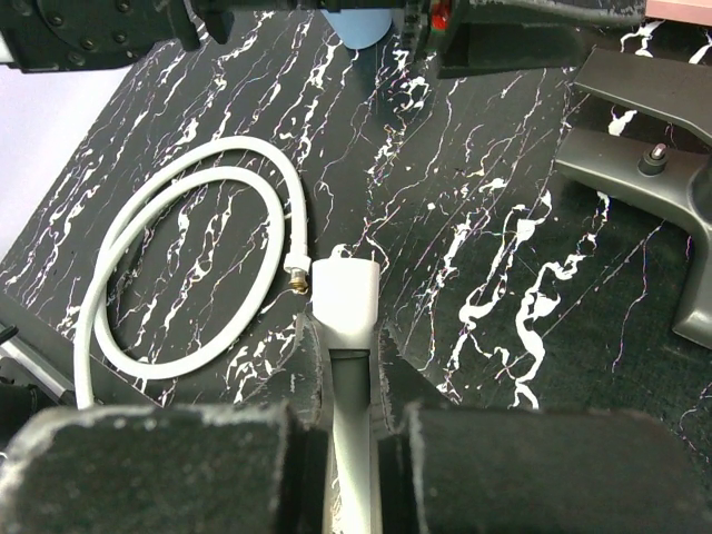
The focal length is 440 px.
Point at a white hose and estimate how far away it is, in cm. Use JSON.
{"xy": [129, 223], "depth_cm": 53.5}
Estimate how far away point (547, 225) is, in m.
0.323
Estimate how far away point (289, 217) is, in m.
0.432
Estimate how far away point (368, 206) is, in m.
0.397
